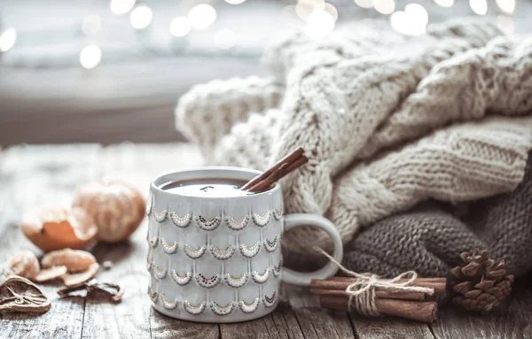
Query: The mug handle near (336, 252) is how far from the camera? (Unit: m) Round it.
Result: In camera coordinates, the mug handle near (336, 252) has a depth of 0.67 m.
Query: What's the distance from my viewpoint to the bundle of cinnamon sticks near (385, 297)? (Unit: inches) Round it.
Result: The camera is separated from the bundle of cinnamon sticks near (385, 297) by 26 in.
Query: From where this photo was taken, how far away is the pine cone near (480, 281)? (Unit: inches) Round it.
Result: The camera sees the pine cone near (480, 281) at a depth of 26 in.
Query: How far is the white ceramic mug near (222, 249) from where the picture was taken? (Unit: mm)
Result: The camera is separated from the white ceramic mug near (222, 249) by 633 mm.
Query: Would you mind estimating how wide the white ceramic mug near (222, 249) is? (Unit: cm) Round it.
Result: In reality, the white ceramic mug near (222, 249) is 9 cm wide.
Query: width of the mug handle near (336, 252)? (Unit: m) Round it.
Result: Edge to edge, the mug handle near (336, 252) spans 0.04 m.
